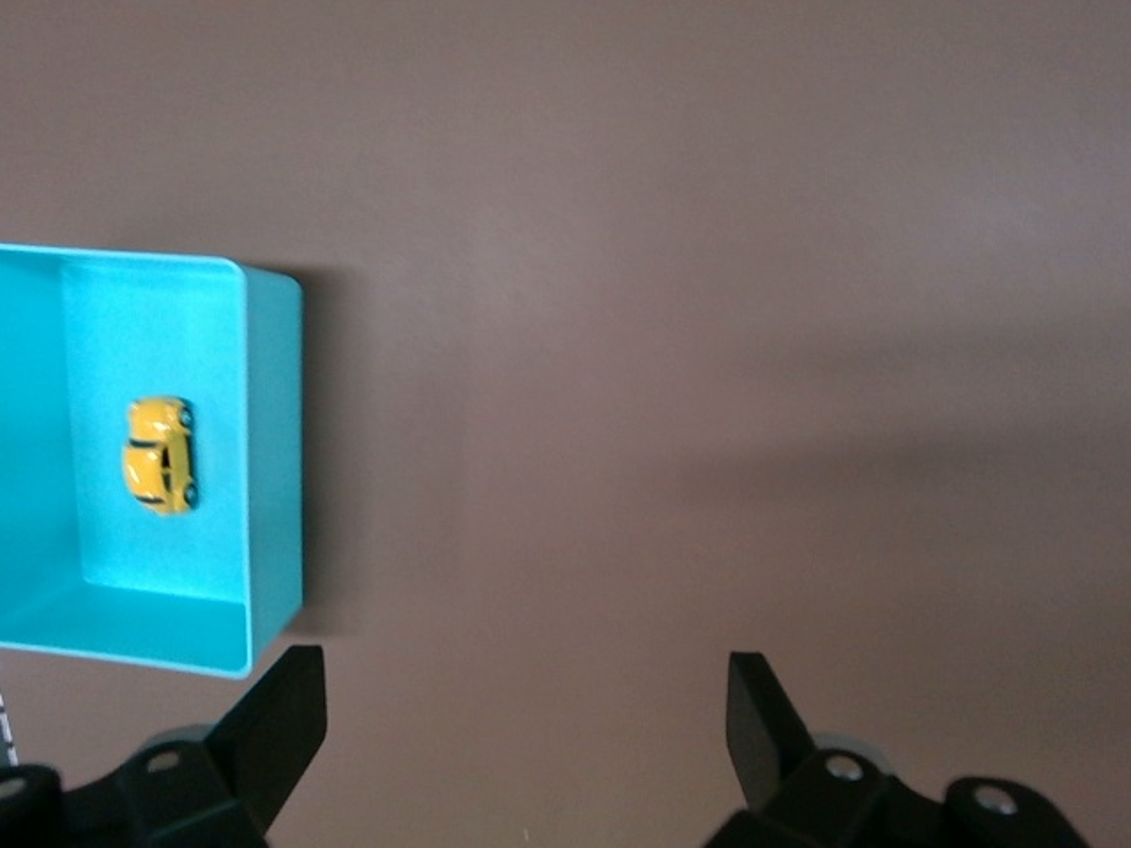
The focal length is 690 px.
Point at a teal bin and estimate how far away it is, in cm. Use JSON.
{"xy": [108, 578], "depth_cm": 64.6}
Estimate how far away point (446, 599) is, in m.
0.61
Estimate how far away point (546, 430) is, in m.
0.57
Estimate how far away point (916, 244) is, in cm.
51.5
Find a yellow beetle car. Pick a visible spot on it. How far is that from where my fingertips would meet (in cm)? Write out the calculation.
Where the fingertips would meet: pixel (528, 690), depth ≈ 16.4 cm
Yellow beetle car: pixel (154, 454), depth ≈ 57.5 cm
Ahead = object depth - fingertip depth = 57.5 - 16.4 = 41.1 cm
Right of the fingertips ≈ -34.2 cm
Down from the fingertips ≈ -4.3 cm
Distance = sqrt(ahead^2 + right^2 + down^2) = sqrt(41.1^2 + (-34.2)^2 + (-4.3)^2) = 53.6 cm
